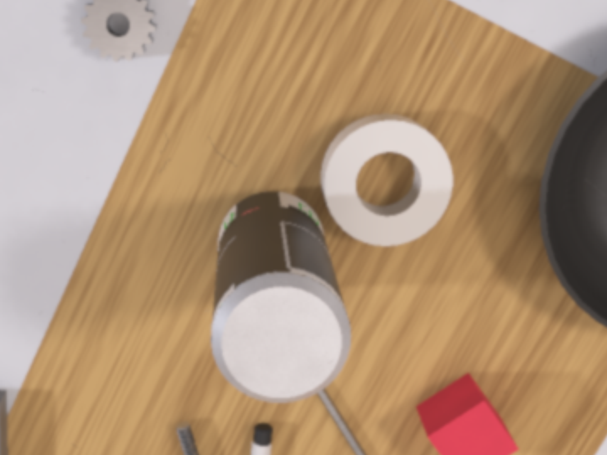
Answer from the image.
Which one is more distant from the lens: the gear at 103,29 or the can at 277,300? The gear
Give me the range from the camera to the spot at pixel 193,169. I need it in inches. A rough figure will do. ~19 inches
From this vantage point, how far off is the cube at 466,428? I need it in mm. ~484 millimetres
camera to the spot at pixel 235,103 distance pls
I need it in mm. ~465 millimetres
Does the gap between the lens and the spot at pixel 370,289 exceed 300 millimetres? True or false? True
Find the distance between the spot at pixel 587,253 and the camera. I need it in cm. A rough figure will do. ~48 centimetres
